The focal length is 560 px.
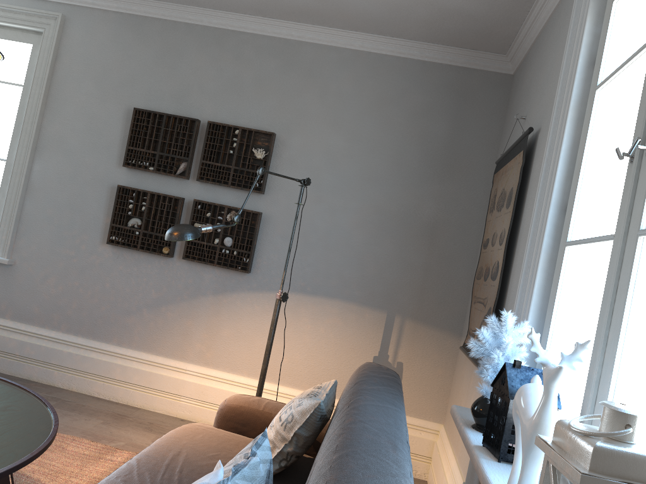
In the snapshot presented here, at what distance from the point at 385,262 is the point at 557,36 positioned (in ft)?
5.51

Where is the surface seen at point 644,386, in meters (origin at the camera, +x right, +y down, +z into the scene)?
(0.69, 0.32, 1.20)

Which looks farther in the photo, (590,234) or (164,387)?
(164,387)

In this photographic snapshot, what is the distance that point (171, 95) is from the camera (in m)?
3.89

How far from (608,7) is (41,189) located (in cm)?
363

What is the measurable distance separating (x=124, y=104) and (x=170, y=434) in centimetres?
254

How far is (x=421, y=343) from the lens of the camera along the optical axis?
3.60 metres

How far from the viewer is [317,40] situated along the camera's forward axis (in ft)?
12.4

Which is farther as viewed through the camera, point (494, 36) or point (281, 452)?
point (494, 36)

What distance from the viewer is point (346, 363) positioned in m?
3.65

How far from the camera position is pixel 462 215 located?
3.61 metres

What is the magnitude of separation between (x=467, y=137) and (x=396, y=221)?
0.72 m

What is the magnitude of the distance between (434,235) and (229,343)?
1.53m

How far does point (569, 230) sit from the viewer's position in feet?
6.36

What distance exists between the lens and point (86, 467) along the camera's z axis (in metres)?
2.67

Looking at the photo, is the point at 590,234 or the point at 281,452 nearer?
the point at 590,234

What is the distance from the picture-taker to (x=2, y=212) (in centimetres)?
397

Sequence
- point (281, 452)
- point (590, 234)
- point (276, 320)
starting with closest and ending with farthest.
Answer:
point (590, 234) < point (281, 452) < point (276, 320)

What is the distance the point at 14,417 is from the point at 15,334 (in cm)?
226

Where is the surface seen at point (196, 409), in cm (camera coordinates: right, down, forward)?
(-84, 113, 370)

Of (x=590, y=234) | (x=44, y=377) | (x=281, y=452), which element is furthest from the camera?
(x=44, y=377)

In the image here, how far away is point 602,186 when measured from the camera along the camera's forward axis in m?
1.71

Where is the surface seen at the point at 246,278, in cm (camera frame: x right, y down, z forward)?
(-51, 27, 376)
